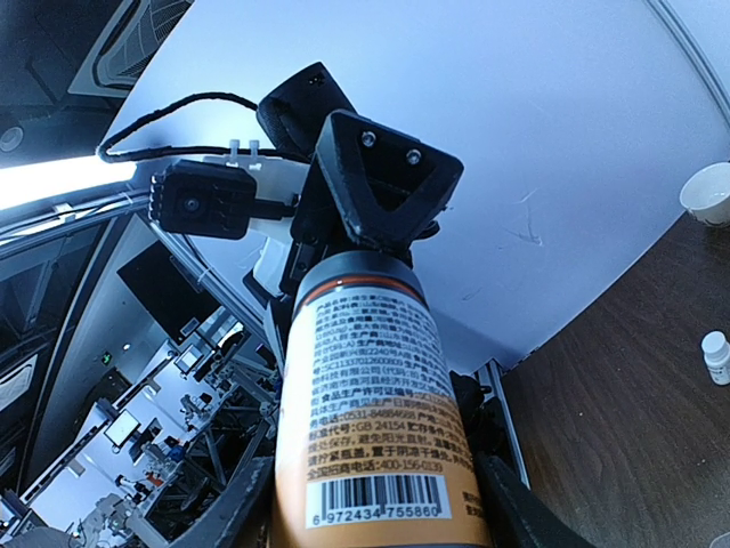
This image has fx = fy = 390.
Along the camera's viewing axis, pixel column 66, row 432 is 390.3 cm out.
Between pixel column 533, row 325 and pixel column 358, row 464, the distance is 71.2 cm.
Pixel column 366, row 327 appears at a camera distance of 10.2 cm.
In camera coordinates, pixel column 543, row 254 has a depth of 65.7 cm.
The camera sees pixel column 365, row 38 at a depth of 57.4 cm.
The camera sees pixel column 358, row 464 at a depth of 6.9 cm.
Looking at pixel column 533, row 325 and pixel column 338, row 484, what sits nearer the lens is pixel column 338, row 484.
